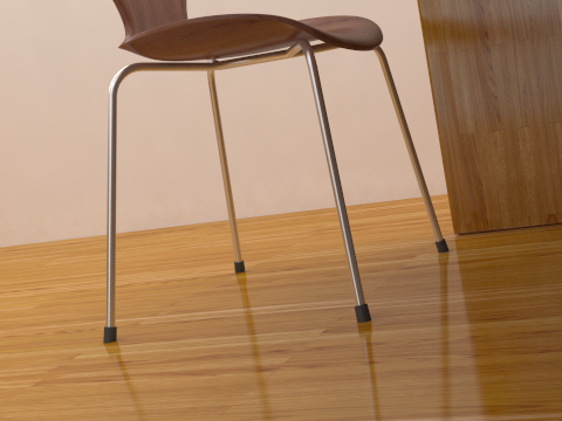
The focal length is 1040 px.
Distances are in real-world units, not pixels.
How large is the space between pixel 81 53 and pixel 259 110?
0.51 metres

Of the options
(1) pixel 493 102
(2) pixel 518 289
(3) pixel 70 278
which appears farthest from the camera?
(3) pixel 70 278

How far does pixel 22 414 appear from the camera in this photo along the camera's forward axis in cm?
114

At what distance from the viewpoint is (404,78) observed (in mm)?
2353

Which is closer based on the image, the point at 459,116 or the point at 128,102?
the point at 459,116

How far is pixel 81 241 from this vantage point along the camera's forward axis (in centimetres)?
267

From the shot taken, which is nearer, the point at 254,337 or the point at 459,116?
the point at 254,337

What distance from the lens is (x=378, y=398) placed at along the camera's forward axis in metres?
0.96

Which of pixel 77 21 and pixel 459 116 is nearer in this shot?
pixel 459 116

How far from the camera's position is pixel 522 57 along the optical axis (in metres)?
1.67

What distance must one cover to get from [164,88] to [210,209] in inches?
12.7

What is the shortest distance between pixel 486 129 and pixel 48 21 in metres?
1.40

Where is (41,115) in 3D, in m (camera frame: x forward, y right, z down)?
(2.75, -0.62, -0.25)

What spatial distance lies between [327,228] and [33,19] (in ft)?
3.51

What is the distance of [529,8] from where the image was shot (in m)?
1.66

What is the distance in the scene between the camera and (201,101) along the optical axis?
2561 millimetres

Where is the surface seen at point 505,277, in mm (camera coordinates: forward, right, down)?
(1373, 298, 90)

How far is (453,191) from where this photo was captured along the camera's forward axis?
1.76 m

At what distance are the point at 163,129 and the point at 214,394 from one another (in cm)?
160

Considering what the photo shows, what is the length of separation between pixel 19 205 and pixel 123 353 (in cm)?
158

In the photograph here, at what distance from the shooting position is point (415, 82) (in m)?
2.35

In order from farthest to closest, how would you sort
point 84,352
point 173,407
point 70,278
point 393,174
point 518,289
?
point 393,174, point 70,278, point 84,352, point 518,289, point 173,407

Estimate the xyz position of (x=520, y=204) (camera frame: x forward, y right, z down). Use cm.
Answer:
(172, 40, -1)
